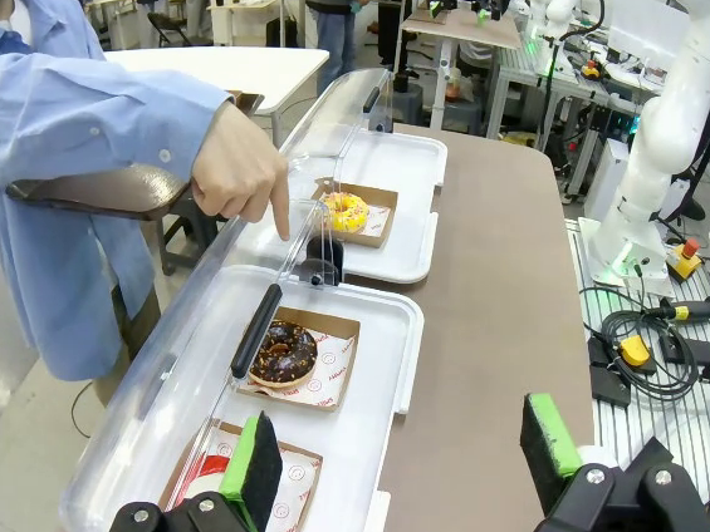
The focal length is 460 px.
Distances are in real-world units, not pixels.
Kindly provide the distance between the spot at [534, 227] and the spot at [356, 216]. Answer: About 0.406 m.
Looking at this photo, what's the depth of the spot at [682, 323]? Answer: About 1.037 m.
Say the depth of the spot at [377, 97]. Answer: About 0.991 m.
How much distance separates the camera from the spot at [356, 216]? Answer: About 0.843 m.
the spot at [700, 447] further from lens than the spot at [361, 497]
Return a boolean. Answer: True
